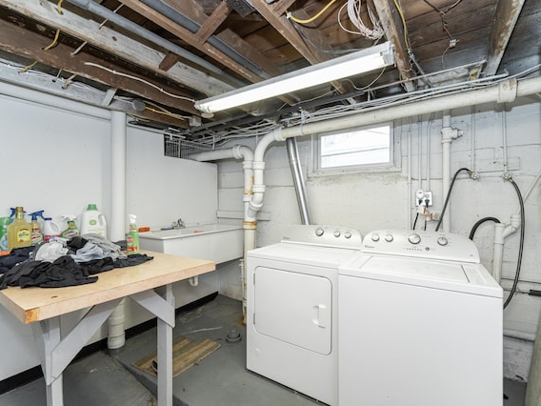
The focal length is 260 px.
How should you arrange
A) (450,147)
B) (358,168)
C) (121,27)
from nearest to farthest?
(121,27), (450,147), (358,168)

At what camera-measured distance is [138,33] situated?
141 cm

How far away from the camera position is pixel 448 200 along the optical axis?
6.84ft

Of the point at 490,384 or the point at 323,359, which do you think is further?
the point at 323,359

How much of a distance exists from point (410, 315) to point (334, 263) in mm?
493

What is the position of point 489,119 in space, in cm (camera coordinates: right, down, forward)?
(165, -63, 202)

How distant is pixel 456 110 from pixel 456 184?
1.93 feet

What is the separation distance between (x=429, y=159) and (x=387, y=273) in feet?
4.13

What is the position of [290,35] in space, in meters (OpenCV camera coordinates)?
(0.10, -0.87, 1.37)

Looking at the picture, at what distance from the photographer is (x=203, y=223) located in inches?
134

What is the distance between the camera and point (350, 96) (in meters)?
2.00

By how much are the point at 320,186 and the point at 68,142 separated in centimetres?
232

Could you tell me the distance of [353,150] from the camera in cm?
260

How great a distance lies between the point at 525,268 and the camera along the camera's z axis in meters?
1.91

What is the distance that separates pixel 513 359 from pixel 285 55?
8.96ft

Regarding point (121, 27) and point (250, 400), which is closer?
point (121, 27)

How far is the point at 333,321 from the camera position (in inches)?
66.1

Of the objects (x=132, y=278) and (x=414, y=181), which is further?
(x=414, y=181)

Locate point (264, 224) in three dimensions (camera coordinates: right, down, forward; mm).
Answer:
(-78, 260, 3161)

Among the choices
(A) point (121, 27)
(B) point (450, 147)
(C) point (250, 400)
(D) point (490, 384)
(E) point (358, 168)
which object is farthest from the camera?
(E) point (358, 168)

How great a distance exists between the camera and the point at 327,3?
4.51 ft

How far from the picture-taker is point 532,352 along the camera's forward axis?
1832 millimetres

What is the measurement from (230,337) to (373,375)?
142 centimetres
